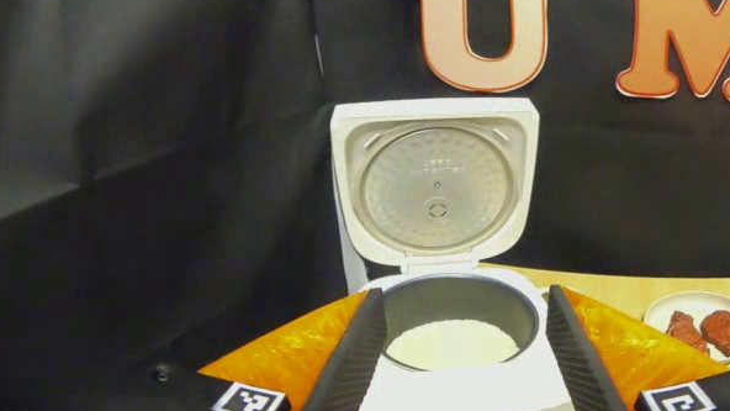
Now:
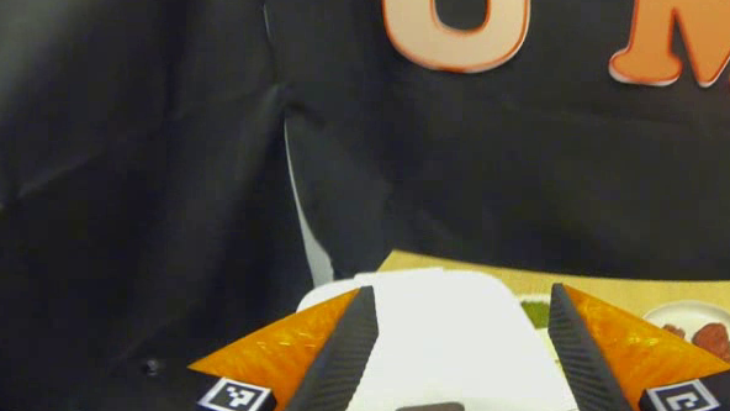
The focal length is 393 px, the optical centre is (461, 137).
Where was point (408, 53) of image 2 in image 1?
[445, 78]
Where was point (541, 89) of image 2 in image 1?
[558, 105]
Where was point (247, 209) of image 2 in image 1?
[294, 213]
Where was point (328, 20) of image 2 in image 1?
[373, 47]
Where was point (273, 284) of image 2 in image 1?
[311, 279]
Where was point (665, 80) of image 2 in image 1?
[665, 94]
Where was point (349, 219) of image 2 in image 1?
hidden
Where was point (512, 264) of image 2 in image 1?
[535, 266]
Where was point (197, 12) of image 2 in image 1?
[258, 36]
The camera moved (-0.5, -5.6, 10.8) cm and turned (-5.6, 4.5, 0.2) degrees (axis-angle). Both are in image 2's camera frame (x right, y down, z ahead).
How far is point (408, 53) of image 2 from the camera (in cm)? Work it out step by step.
Same point in image 1: (445, 78)
Lens distortion: too large to triangulate
Estimated depth ≈ 75.0 cm
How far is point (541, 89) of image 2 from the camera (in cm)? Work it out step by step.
Same point in image 1: (558, 105)
Lens distortion: too large to triangulate
Estimated depth ≈ 66.9 cm
